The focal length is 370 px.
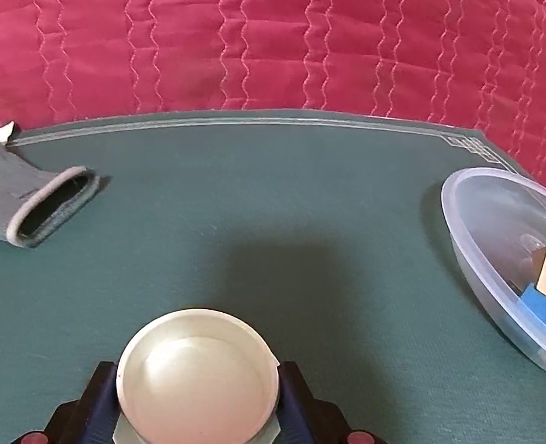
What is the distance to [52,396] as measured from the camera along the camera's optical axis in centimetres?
12.7

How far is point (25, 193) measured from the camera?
0.223 metres

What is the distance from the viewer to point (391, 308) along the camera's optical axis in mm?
198

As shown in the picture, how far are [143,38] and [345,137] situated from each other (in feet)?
0.781

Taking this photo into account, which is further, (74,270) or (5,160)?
(5,160)

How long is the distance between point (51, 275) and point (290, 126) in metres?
0.283

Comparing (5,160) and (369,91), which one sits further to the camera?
(369,91)

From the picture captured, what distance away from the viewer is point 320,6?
0.376 metres

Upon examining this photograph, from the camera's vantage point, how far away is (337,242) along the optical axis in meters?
0.239

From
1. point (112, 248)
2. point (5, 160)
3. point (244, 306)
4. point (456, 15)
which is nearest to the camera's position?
point (244, 306)

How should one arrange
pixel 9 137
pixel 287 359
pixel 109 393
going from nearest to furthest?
pixel 109 393 → pixel 287 359 → pixel 9 137

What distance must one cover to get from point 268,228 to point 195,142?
0.458ft

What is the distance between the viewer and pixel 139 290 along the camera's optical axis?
18.5 cm

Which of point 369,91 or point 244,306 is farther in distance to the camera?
point 369,91

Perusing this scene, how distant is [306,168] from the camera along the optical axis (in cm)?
31.3

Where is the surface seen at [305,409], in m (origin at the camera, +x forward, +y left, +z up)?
(0.089, -0.010, -0.049)

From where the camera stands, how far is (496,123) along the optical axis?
20.21 inches

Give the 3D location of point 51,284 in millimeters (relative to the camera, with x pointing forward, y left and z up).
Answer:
(179, 124, -33)

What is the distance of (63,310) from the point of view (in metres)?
0.166

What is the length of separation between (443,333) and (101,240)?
214mm

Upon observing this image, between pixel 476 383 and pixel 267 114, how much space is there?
34.1 centimetres

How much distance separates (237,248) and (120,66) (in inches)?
10.62

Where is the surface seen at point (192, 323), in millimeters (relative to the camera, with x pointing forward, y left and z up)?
(112, 25, -32)
